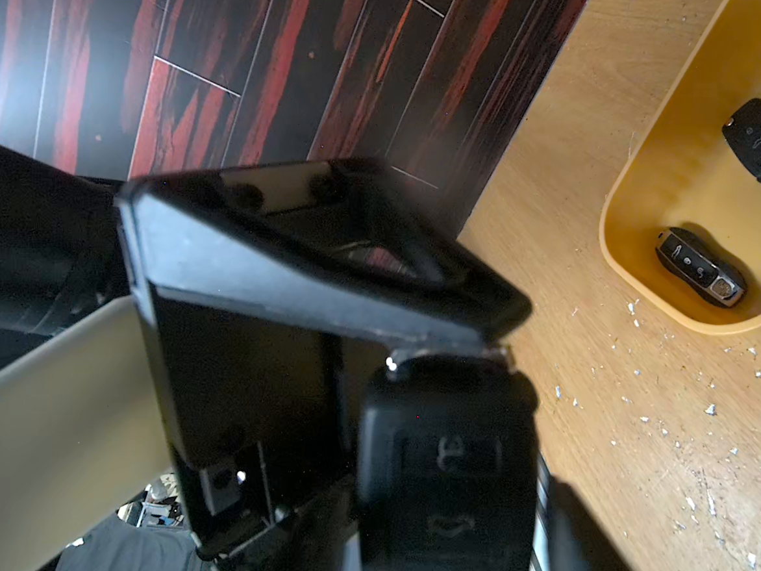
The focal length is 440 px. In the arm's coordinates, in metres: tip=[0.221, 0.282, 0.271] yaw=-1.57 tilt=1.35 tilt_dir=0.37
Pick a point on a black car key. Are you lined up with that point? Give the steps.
Black car key: at (442, 482)
Where the gripper would land, going straight down: (436, 509)
Offset right in the picture ≈ 0.014 m
Offset up in the picture ≈ 0.001 m
Picture right, in the arm's axes = (cos(yaw), sin(yaw)) = (cos(-1.57), sin(-1.57)) = (0.001, -1.000)
Picture up, in the arm's axes = (-sin(yaw), cos(yaw)) = (1.000, 0.001)
Move = offset right × picture right + offset up × picture up = 0.014 × (0.001, -1.000) + 0.001 × (1.000, 0.001) = (0.001, -0.014) m
New position = tip + move = (0.221, 0.282) + (0.001, -0.014) = (0.222, 0.268) m
Distance to move = √(0.001² + (-0.014)²) = 0.014 m
Lined up (within 0.02 m)? 0.014 < 0.02, so yes
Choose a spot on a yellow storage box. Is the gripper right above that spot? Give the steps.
Yellow storage box: at (619, 199)
Where the gripper would land, going straight down: (436, 509)
Offset right in the picture ≈ -0.041 m, after correcting for the viewing angle (in raw pixels, the point is right of the landing spot)
Offset up in the picture ≈ 0.244 m
Picture right, in the arm's axes = (cos(yaw), sin(yaw)) = (cos(-1.57), sin(-1.57)) = (0.001, -1.000)
Picture up, in the arm's axes = (-sin(yaw), cos(yaw)) = (1.000, 0.001)
Move = offset right × picture right + offset up × picture up = -0.041 × (0.001, -1.000) + 0.244 × (1.000, 0.001) = (0.244, 0.041) m
New position = tip + move = (0.221, 0.282) + (0.244, 0.041) = (0.465, 0.323) m
Distance to move = √(0.244² + 0.041²) = 0.247 m
Lined up (within 0.02 m)? 0.247 ≥ 0.02, so no
